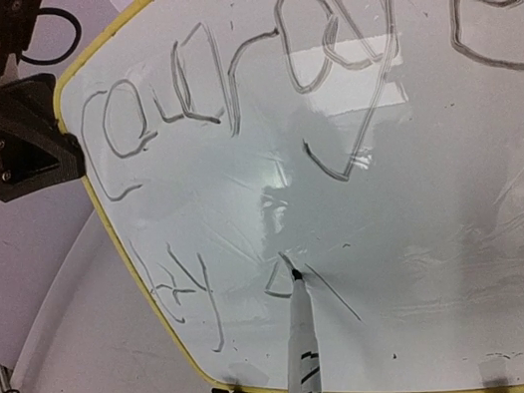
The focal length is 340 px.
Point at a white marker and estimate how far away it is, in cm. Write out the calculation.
Location: (302, 348)
Edges: (288, 366), (320, 365)
Apparent size = √((320 − 288)² + (366 − 365)²) = 32 px
Physical size ≈ 1.0 cm
Distance from the camera = focal length × physical size / apparent size = 340 × 1.0 / 32 = 10.6 cm
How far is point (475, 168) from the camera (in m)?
0.096
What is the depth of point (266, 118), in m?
0.111
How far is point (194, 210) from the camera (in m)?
0.143
